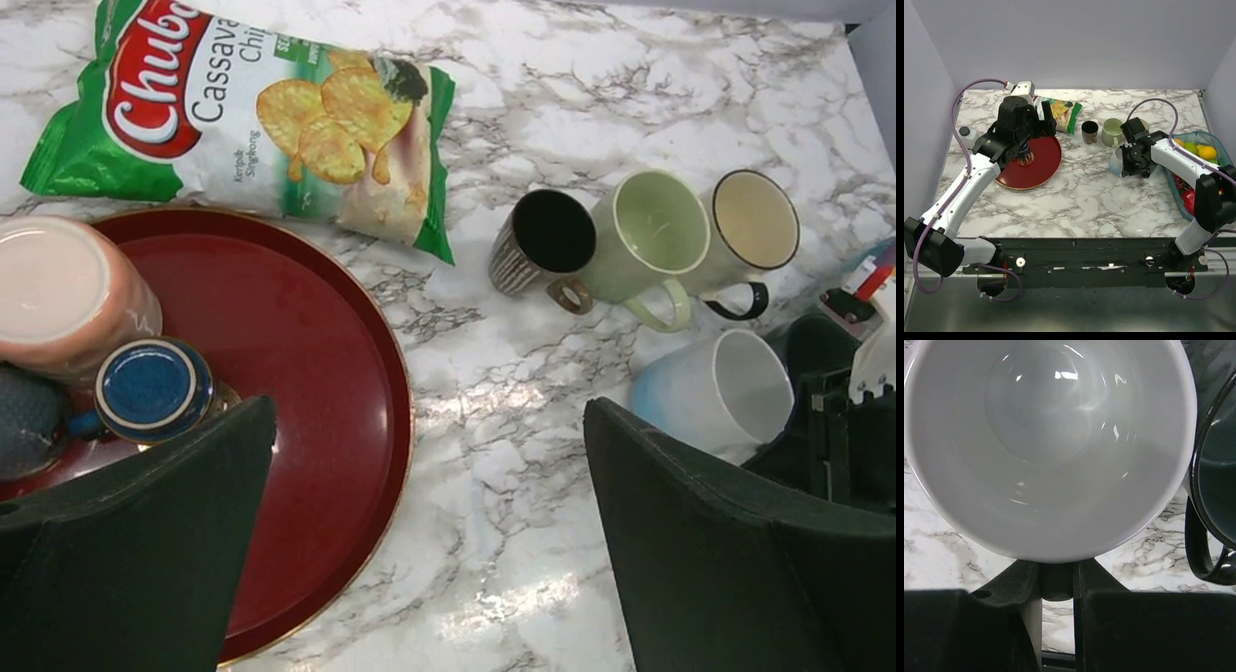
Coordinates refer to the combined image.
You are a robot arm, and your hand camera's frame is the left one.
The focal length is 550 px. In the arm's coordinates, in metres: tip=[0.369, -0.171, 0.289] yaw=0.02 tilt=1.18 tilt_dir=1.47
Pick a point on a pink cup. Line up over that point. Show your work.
Pink cup: at (56, 287)
Where the gripper would land: (341, 470)
Error right in the image ~ -0.163 m
Error up in the image ~ 0.087 m
Image right, in the arm's axes = (cos(yaw), sin(yaw)) = (cos(0.02), sin(0.02)) = (1.000, 0.020)
Image up, in the arm's axes = (-sin(yaw), cos(yaw)) = (-0.020, 1.000)
Move = error right * image right + error up * image up = -0.163 * (1.000, 0.020) + 0.087 * (-0.020, 1.000) = (-0.165, 0.084) m
Target = tip + move = (0.369, -0.171) + (-0.165, 0.084) = (0.204, -0.087) m
Length of the move = sqrt((-0.165)**2 + 0.084**2) = 0.185 m
Lined up before moving (within 0.02 m)? 0.185 >= 0.02, so no
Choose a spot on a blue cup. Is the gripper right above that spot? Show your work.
Blue cup: at (155, 389)
Where the gripper would land: (341, 470)
Error right in the image ~ -0.110 m
Error up in the image ~ 0.037 m
Image right, in the arm's axes = (cos(yaw), sin(yaw)) = (cos(0.02), sin(0.02)) = (1.000, 0.020)
Image up, in the arm's axes = (-sin(yaw), cos(yaw)) = (-0.020, 1.000)
Move = error right * image right + error up * image up = -0.110 * (1.000, 0.020) + 0.037 * (-0.020, 1.000) = (-0.111, 0.035) m
Target = tip + move = (0.369, -0.171) + (-0.111, 0.035) = (0.258, -0.136) m
Length of the move = sqrt((-0.111)**2 + 0.035**2) = 0.116 m
Lined up (within 0.02 m)? 0.116 >= 0.02, so no
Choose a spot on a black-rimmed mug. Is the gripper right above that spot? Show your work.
Black-rimmed mug: at (753, 226)
Where the gripper would land: (341, 470)
Error right in the image ~ 0.326 m
Error up in the image ~ 0.200 m
Image right, in the arm's axes = (cos(yaw), sin(yaw)) = (cos(0.02), sin(0.02)) = (1.000, 0.020)
Image up, in the arm's axes = (-sin(yaw), cos(yaw)) = (-0.020, 1.000)
Move = error right * image right + error up * image up = 0.326 * (1.000, 0.020) + 0.200 * (-0.020, 1.000) = (0.322, 0.207) m
Target = tip + move = (0.369, -0.171) + (0.322, 0.207) = (0.691, 0.036) m
Length of the move = sqrt(0.322**2 + 0.207**2) = 0.383 m
Lined up (within 0.02 m)? 0.383 >= 0.02, so no
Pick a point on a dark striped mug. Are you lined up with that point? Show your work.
Dark striped mug: at (545, 236)
Where the gripper would land: (341, 470)
Error right in the image ~ 0.148 m
Error up in the image ~ 0.180 m
Image right, in the arm's axes = (cos(yaw), sin(yaw)) = (cos(0.02), sin(0.02)) = (1.000, 0.020)
Image up, in the arm's axes = (-sin(yaw), cos(yaw)) = (-0.020, 1.000)
Move = error right * image right + error up * image up = 0.148 * (1.000, 0.020) + 0.180 * (-0.020, 1.000) = (0.144, 0.183) m
Target = tip + move = (0.369, -0.171) + (0.144, 0.183) = (0.513, 0.012) m
Length of the move = sqrt(0.144**2 + 0.183**2) = 0.233 m
Lined up (within 0.02 m)? 0.233 >= 0.02, so no
